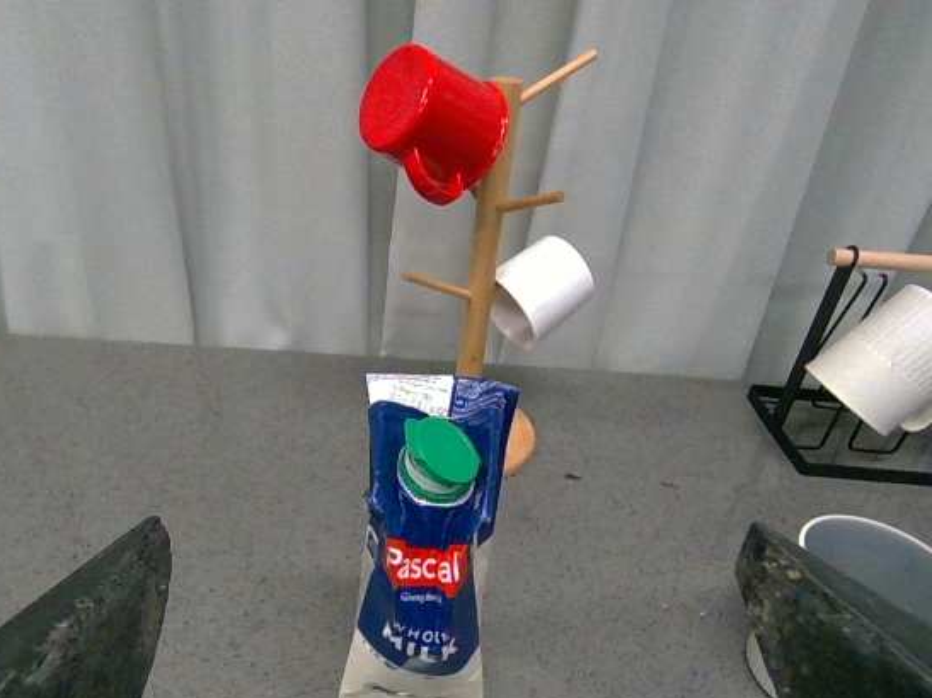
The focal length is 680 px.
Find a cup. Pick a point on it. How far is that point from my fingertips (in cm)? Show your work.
Where the fingertips would meet: at (446, 563), depth ≈ 10.2 cm
Cup: at (433, 118), depth ≈ 40.1 cm
Forward = object depth − fingertip depth = 40.1 − 10.2 = 29.9 cm
Right of the fingertips ≈ 1.9 cm
Down from the fingertips ≈ -20.0 cm
Distance = √(forward² + right² + down²) = √(29.9² + 1.9² + (-20.0)²) = 36.0 cm
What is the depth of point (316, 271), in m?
0.67
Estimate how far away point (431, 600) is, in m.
0.27
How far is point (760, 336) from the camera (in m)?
0.71
